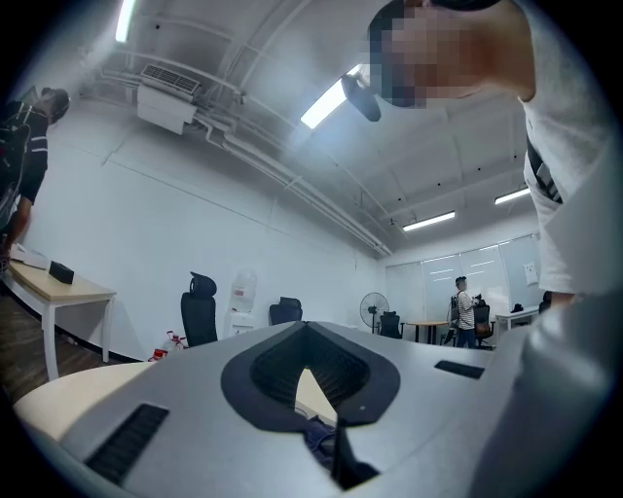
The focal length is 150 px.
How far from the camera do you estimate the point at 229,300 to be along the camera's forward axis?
5.333ft

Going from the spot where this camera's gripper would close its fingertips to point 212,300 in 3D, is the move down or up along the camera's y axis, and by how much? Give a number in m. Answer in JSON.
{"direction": "down", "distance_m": 0.380}

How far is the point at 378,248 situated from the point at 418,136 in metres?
2.913

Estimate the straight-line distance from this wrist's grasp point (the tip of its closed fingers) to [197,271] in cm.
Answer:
190.0

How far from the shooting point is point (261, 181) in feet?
7.683

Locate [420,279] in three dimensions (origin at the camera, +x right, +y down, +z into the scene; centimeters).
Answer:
(303.8, 83.4, 346.9)

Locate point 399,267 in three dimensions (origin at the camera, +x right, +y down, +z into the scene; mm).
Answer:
(2740, 565, 4082)

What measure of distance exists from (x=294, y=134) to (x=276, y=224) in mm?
1577

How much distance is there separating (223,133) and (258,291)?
222.0 centimetres

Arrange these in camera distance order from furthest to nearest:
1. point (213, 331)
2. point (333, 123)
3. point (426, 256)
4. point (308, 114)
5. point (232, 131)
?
point (426, 256) > point (333, 123) > point (232, 131) > point (308, 114) > point (213, 331)

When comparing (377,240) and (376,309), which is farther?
(377,240)

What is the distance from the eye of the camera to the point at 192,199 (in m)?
1.547

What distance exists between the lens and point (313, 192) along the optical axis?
226.3cm

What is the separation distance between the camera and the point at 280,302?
194.8cm

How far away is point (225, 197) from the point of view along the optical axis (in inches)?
73.49

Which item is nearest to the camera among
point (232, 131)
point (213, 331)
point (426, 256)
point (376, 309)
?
point (213, 331)

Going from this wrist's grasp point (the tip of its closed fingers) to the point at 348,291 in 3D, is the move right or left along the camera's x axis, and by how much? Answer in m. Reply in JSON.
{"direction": "right", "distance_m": 0.851}

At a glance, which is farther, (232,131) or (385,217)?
(385,217)

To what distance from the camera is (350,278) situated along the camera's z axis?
3.408 m

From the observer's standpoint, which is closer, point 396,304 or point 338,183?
point 338,183

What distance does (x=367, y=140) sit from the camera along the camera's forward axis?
85.80 inches

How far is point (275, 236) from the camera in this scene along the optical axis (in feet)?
7.561

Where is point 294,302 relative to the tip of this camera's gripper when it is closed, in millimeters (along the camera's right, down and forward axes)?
(-241, 717, 1960)

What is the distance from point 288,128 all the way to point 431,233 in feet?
14.738

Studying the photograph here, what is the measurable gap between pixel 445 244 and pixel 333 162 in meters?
3.670

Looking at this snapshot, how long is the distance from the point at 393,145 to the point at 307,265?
277.1 cm

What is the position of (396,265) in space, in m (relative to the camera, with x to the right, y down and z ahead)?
(2.686, 0.482, 4.167)
